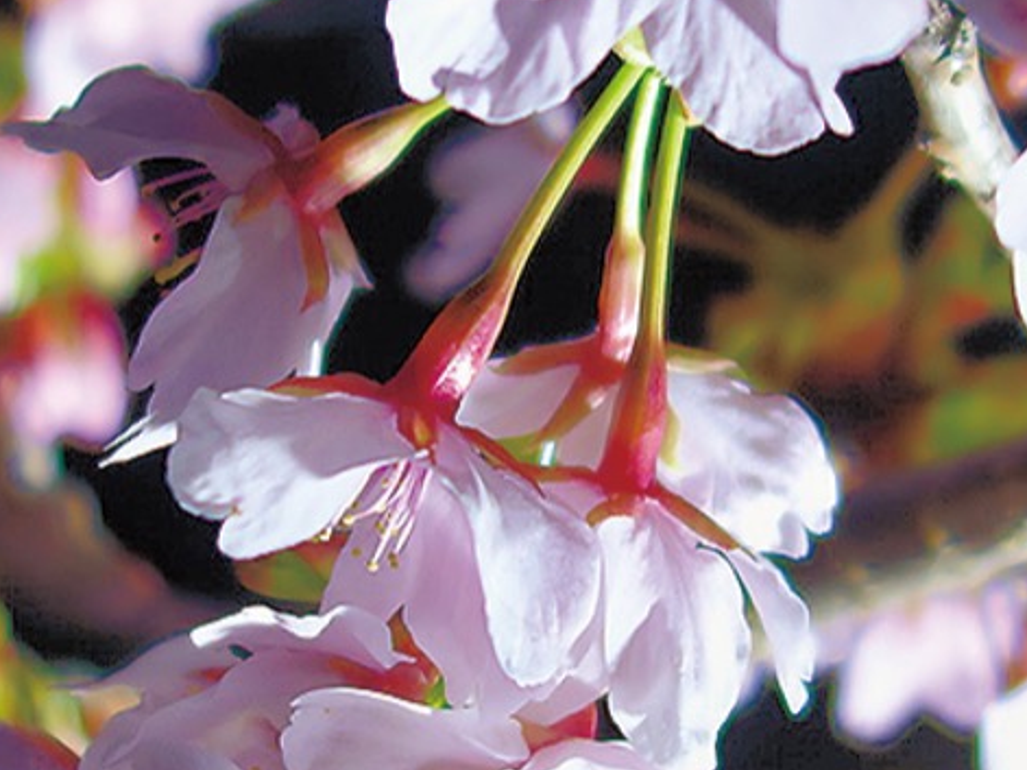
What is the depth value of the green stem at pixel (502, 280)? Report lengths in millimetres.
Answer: 147
